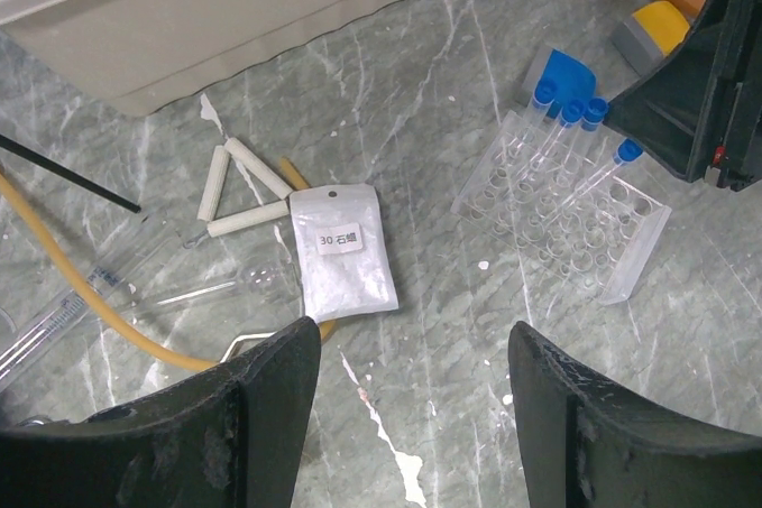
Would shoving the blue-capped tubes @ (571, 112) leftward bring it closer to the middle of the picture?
yes
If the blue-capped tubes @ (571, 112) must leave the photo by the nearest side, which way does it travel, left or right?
right
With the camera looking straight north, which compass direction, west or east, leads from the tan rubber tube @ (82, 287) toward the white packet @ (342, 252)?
east
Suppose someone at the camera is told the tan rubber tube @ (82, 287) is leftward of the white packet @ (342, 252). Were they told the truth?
yes
